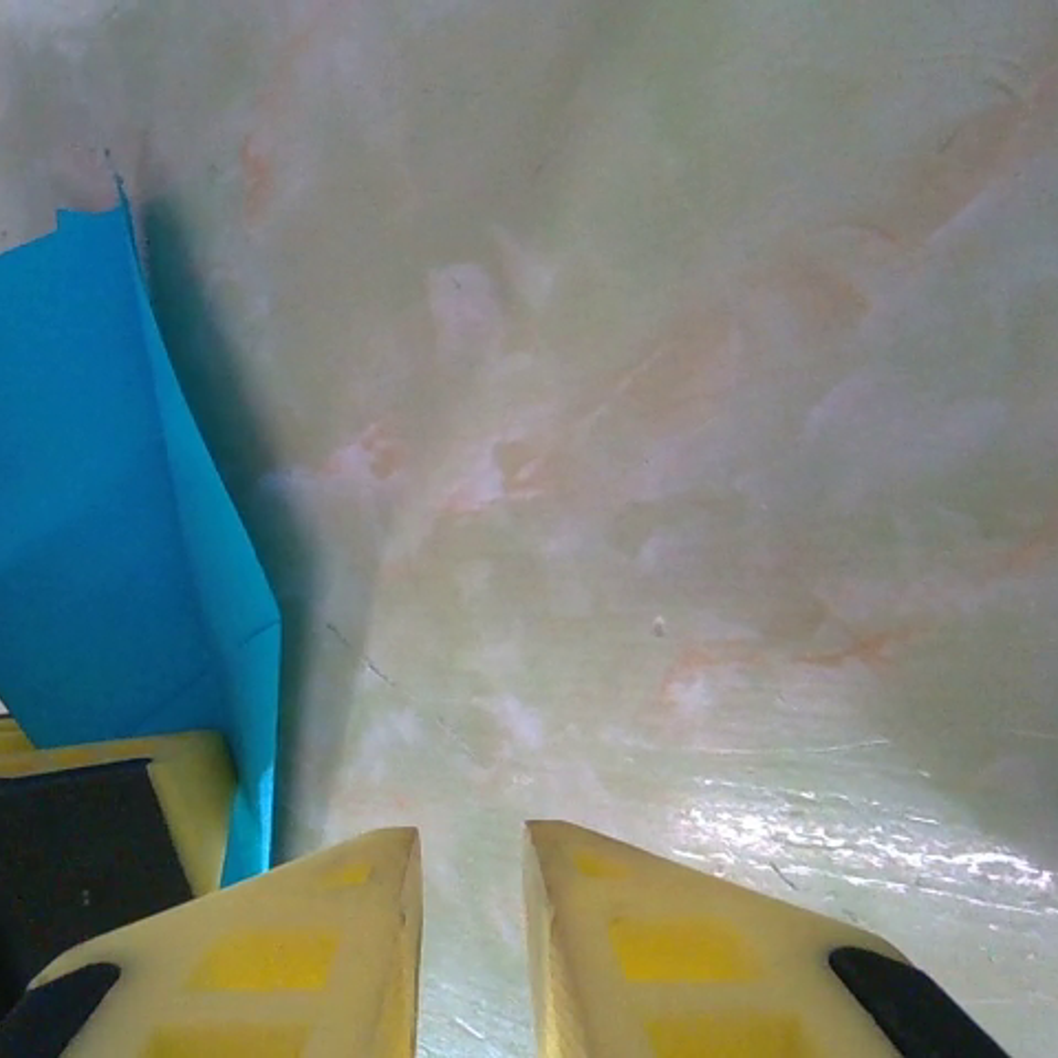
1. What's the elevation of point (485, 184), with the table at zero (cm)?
0.0
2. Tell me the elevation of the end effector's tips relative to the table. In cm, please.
4.1
